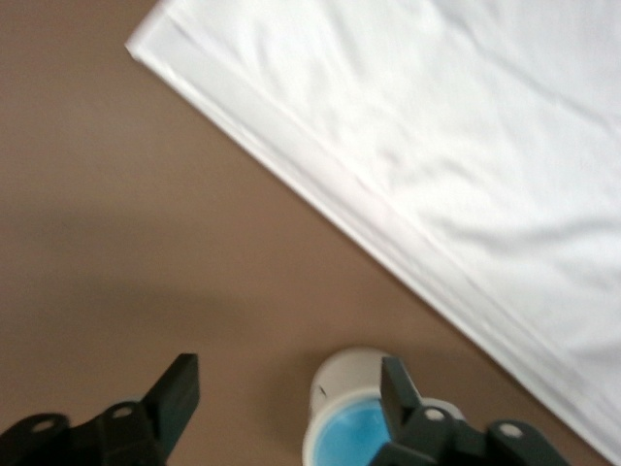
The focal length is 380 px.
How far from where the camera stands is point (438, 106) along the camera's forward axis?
306 millimetres

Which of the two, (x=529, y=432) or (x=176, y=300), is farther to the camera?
(x=176, y=300)

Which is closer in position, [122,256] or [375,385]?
[375,385]

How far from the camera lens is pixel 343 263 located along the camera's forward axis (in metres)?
0.318

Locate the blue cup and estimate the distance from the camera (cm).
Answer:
[351, 440], 24.6 cm

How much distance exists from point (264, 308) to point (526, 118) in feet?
0.880

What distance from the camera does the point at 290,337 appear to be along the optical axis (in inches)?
12.71

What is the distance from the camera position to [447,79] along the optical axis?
0.999ft

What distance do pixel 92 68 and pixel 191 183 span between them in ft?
0.410

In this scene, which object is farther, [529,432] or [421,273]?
[421,273]

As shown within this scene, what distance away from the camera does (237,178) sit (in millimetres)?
314

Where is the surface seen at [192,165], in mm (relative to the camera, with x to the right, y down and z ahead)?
(-101, -60, 314)

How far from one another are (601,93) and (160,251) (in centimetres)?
38.7

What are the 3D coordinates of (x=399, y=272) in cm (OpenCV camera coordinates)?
(7.1, 2.9, 31.4)

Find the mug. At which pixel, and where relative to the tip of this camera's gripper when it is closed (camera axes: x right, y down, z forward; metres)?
(349, 382), offset (0.036, 0.040, 0.102)

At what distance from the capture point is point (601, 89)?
0.997 ft

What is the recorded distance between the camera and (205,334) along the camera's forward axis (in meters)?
0.323

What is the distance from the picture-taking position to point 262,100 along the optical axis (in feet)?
1.002

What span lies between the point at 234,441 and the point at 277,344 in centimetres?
9.6
